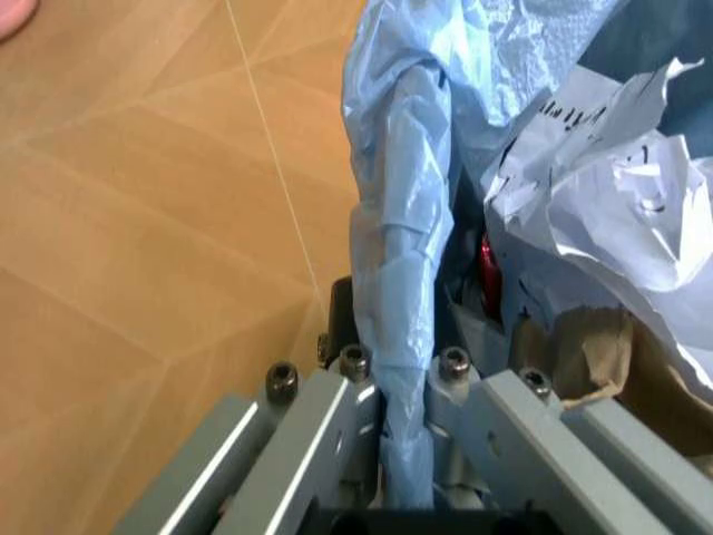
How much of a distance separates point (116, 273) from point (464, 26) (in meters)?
0.54

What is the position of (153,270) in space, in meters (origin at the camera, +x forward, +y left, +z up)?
(0.504, 0.281, 0.000)

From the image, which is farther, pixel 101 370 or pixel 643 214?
pixel 101 370

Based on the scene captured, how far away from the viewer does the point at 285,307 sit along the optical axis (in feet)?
1.60

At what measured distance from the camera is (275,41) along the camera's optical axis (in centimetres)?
69.9

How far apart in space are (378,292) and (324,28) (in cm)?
72.5

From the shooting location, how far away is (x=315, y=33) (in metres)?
0.71

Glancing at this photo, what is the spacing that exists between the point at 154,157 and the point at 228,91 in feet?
0.51

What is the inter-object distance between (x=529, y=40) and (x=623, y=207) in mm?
58

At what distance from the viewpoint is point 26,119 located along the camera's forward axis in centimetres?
60.6

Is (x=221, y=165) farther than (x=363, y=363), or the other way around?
(x=221, y=165)

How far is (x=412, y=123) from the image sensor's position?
0.10m

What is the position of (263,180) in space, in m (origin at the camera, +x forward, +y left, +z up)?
(0.569, 0.142, 0.107)

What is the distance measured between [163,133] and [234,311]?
293 millimetres

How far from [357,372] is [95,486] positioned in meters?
0.45

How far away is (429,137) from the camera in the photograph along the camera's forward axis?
0.10m

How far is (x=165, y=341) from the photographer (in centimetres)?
46.6

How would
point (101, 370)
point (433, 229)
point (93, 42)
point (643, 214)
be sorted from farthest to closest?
point (93, 42) → point (101, 370) → point (643, 214) → point (433, 229)

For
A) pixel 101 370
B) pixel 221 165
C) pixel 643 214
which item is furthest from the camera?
pixel 221 165

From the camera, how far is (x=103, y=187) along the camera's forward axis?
55.6cm

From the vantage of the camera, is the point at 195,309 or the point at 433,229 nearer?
the point at 433,229

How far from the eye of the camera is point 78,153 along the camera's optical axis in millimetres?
581

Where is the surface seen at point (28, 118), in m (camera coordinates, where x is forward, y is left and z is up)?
(0.606, 0.551, 0.193)
